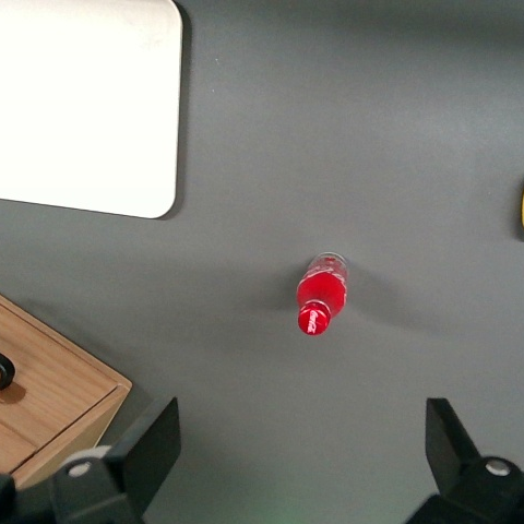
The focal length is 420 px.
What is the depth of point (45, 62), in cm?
52.8
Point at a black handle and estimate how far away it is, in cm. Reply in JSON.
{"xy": [4, 366], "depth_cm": 47.2}
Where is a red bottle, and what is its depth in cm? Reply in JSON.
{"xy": [322, 289], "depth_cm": 41.2}
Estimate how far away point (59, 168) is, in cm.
55.5
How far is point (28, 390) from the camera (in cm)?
49.9
